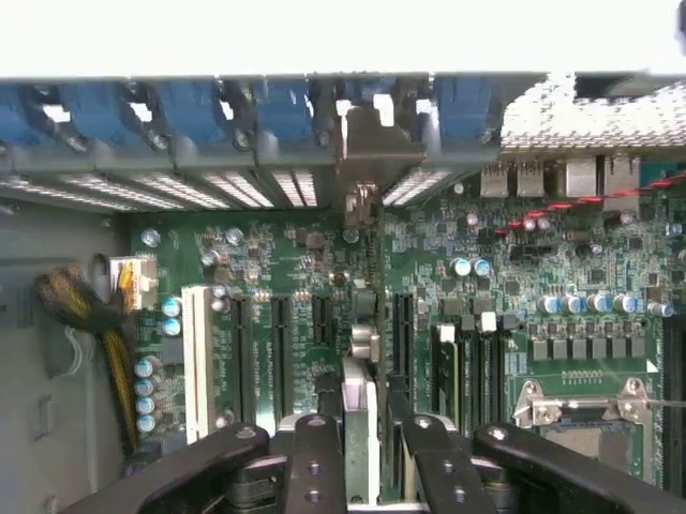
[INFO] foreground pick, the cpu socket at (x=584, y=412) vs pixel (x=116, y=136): pixel (x=116, y=136)
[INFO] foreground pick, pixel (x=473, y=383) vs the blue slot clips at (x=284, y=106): the blue slot clips at (x=284, y=106)
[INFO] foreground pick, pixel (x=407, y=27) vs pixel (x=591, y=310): pixel (x=407, y=27)
